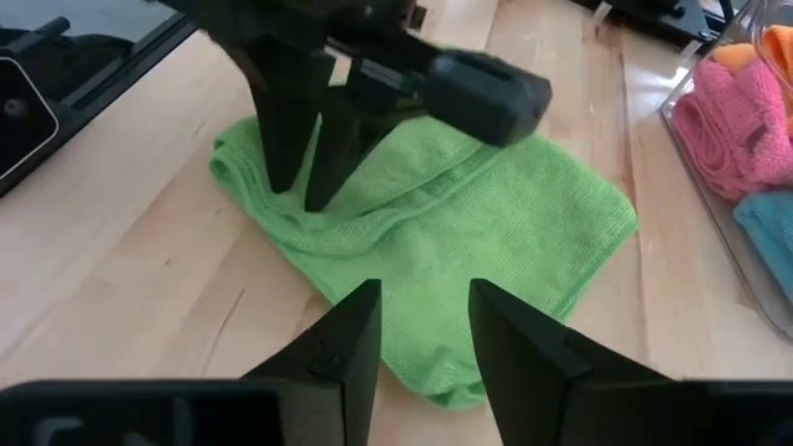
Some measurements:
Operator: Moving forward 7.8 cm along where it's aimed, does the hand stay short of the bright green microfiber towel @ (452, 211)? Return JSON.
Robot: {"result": true}
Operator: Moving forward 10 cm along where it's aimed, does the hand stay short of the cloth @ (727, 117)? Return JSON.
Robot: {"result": true}
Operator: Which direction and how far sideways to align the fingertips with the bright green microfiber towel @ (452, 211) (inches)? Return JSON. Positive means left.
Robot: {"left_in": -1.0}
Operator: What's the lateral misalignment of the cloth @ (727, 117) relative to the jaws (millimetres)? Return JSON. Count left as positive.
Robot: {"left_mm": -234}
